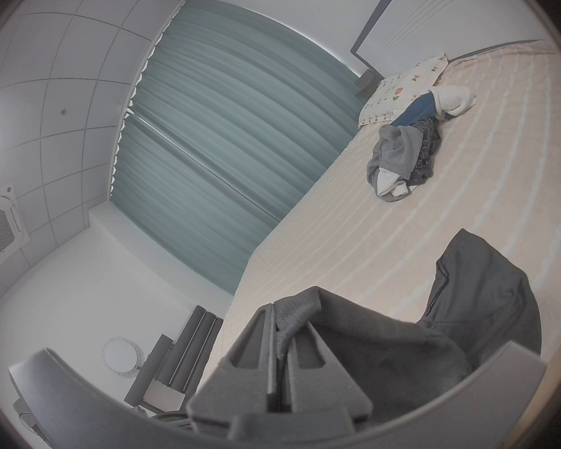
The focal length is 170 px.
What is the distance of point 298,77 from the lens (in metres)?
1.23

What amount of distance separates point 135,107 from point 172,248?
2135mm

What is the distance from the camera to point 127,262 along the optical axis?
6.505 feet

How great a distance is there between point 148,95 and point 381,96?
242.3 cm

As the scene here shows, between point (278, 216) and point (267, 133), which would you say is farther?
point (278, 216)

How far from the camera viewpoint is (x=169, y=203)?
77.93 inches

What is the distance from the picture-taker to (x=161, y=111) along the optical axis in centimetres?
142.4

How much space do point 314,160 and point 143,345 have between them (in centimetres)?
315.2

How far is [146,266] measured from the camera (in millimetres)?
1993

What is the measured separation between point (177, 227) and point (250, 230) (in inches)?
44.08

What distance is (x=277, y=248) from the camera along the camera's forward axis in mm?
1126

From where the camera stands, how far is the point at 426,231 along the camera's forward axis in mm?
286

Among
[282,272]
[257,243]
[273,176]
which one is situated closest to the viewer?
[282,272]

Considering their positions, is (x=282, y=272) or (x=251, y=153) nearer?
(x=282, y=272)

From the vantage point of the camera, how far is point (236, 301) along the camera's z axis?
1107mm

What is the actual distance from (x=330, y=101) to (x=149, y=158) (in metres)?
2.23

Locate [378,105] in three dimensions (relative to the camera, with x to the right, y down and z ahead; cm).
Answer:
(57.7, -67.9, 75.2)

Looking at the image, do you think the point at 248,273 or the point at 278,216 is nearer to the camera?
the point at 248,273

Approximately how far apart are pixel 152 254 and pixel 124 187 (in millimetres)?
1168

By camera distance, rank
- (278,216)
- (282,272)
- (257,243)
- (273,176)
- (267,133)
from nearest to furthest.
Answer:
(282,272), (267,133), (273,176), (278,216), (257,243)

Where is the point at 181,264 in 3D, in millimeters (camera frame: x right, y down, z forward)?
(-1608, 657, 2417)

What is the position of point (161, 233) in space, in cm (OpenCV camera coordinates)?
(-185.3, 14.6, 223.6)

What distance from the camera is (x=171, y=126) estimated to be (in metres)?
1.51
